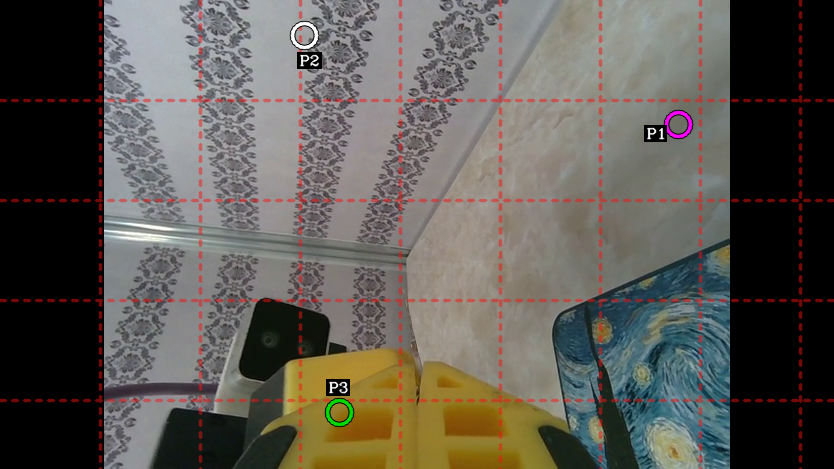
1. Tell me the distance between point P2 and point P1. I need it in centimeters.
39.2
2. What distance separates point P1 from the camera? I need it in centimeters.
24.1
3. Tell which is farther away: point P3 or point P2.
point P2
